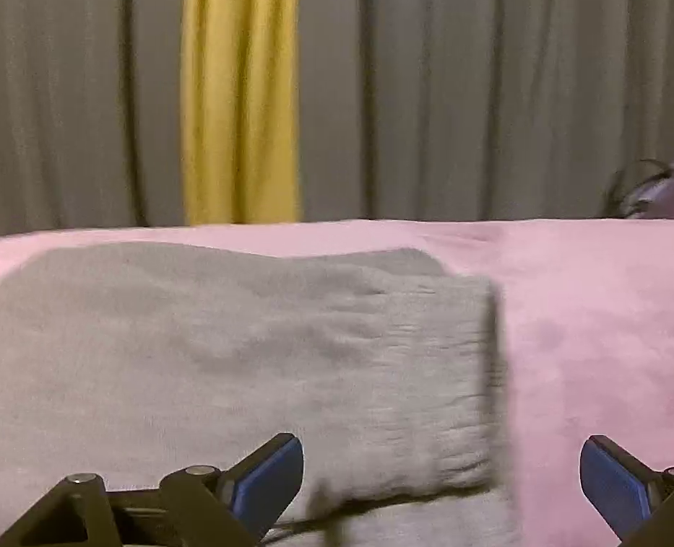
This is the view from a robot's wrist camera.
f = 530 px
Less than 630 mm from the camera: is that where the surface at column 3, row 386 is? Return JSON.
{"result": true}
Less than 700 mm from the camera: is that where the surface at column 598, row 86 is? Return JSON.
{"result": false}
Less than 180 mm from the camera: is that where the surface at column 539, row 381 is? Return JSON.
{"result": false}
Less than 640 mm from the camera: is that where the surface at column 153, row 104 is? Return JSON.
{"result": false}
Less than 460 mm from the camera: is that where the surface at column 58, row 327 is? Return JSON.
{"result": true}
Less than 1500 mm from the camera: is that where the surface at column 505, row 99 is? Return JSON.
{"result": true}
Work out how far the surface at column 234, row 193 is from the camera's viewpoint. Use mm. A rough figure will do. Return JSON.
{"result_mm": 1216}
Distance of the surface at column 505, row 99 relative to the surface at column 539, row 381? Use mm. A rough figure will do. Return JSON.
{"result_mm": 934}
